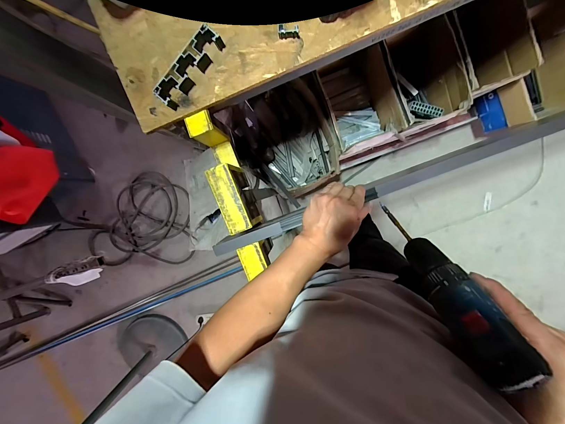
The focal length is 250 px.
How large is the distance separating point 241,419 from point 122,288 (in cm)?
165.3

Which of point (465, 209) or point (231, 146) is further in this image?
point (465, 209)

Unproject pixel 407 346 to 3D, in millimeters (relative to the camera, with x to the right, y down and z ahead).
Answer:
(125, 134, 248)

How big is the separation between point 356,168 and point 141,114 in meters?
0.992

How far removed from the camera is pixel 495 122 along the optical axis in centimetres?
99.8

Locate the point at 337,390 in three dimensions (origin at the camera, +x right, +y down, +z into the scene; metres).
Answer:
(0.048, 0.154, 0.215)

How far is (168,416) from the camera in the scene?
21.6cm

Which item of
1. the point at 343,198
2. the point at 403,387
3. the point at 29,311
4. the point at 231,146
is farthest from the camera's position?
the point at 29,311

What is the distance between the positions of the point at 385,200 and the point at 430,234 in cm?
28.5

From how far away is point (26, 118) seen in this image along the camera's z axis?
3.942 ft

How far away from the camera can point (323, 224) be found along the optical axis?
37.9 cm

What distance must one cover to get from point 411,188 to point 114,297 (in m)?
1.849

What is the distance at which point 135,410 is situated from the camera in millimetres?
207

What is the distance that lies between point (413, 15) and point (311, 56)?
171mm

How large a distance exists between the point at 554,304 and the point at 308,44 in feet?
5.793

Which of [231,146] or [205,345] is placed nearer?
[205,345]

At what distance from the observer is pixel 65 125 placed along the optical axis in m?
1.292

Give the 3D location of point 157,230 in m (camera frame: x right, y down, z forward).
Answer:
(-0.710, 0.105, 1.411)

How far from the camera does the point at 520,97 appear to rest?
0.864 metres

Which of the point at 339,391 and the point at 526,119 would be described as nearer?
the point at 339,391

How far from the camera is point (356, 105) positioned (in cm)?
107.7

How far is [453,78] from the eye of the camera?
0.806 metres

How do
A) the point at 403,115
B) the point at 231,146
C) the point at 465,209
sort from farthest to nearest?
the point at 465,209 > the point at 403,115 > the point at 231,146
